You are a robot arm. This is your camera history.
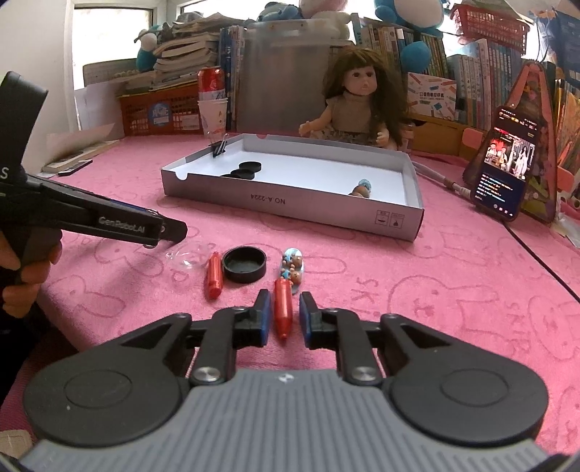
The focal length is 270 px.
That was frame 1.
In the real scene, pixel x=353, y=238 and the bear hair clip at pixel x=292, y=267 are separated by 8.3 cm, point to point.
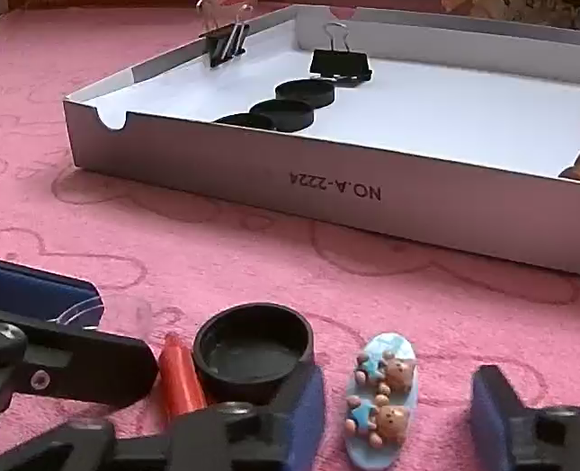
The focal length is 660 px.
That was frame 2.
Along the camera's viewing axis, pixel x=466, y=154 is 30.6 cm out.
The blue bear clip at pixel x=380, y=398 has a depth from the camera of 16.4 cm.
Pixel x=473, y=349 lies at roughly 19.2 cm from the camera.
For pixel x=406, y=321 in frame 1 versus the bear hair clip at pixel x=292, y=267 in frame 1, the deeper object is the bear hair clip at pixel x=292, y=267 in frame 1.
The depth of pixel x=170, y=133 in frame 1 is 72.8 cm.
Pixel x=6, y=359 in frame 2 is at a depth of 13.5 cm.
